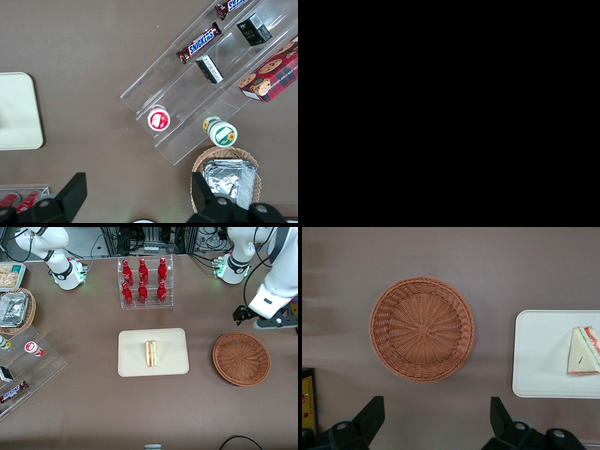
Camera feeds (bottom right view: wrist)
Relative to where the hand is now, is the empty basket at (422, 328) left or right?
left

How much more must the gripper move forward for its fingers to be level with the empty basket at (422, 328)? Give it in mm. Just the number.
381

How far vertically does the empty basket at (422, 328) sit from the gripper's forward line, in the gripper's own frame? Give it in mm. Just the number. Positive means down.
-27

